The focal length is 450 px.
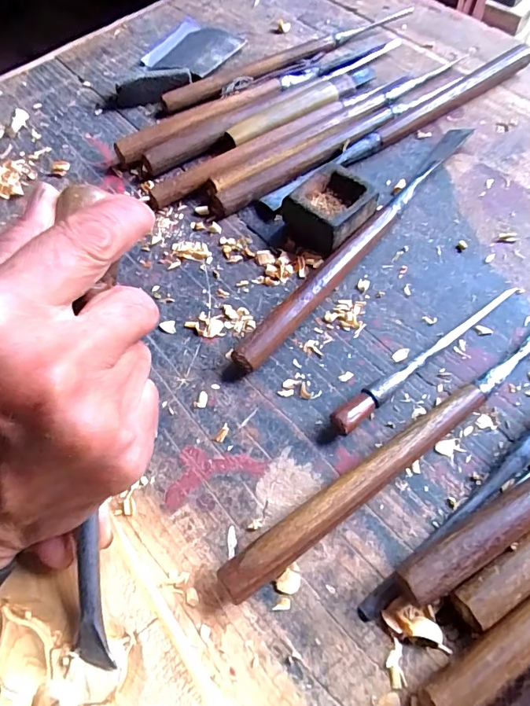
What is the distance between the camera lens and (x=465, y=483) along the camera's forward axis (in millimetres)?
233

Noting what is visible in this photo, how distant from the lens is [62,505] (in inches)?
6.22

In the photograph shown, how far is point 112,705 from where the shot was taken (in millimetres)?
173

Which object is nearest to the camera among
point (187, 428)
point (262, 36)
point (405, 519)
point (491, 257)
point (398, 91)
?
point (405, 519)

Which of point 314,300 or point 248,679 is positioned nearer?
point 248,679

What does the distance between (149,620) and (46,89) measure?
45.9 centimetres

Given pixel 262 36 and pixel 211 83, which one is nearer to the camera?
pixel 211 83

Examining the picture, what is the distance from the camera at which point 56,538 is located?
18.6 centimetres

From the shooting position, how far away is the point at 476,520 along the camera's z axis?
0.21m

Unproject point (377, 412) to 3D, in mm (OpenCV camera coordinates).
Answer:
(63, 33, 252)

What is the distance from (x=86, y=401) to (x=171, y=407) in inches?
4.72

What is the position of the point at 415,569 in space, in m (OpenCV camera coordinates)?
(0.065, 0.094, 0.196)

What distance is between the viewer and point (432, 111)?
360 mm

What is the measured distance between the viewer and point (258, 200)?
331 mm

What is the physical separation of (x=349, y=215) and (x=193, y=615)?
0.790ft

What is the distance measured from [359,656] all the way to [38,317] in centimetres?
19.2

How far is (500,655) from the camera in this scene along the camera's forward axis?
7.27 inches

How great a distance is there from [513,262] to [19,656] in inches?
13.34

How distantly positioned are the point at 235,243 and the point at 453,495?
0.687 feet

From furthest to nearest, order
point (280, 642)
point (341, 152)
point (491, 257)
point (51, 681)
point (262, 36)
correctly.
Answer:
point (262, 36), point (341, 152), point (491, 257), point (280, 642), point (51, 681)

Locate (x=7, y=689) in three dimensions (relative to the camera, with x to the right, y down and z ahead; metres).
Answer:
(-0.101, 0.132, 0.177)

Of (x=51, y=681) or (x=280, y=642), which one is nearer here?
(x=51, y=681)

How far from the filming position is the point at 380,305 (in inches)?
11.34
